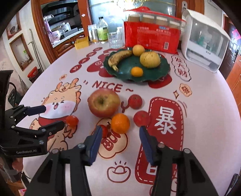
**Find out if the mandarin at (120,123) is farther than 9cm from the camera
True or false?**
true

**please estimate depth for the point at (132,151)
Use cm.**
15.7cm

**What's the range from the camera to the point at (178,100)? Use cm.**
21.5cm

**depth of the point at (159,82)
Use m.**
0.256m

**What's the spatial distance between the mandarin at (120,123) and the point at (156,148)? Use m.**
0.093m

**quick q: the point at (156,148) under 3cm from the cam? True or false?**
false

